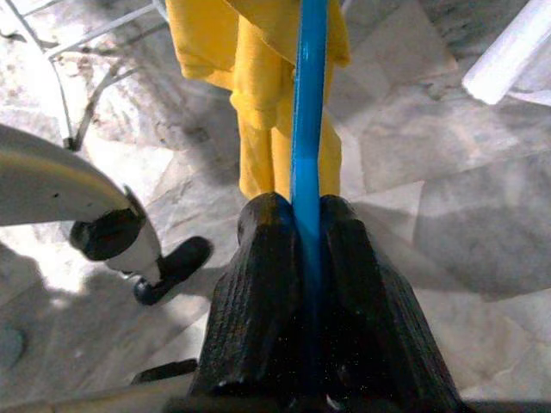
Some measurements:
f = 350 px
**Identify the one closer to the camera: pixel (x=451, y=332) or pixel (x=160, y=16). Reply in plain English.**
Of pixel (x=451, y=332) and pixel (x=160, y=16), the lower depth value goes to pixel (x=451, y=332).

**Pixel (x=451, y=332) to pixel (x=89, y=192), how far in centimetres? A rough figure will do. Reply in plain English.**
The distance from pixel (x=451, y=332) to pixel (x=89, y=192) is 68 centimetres.

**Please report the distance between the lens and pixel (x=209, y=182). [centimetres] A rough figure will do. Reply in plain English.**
Along the camera's viewing axis, pixel (x=209, y=182) is 83 centimetres out.

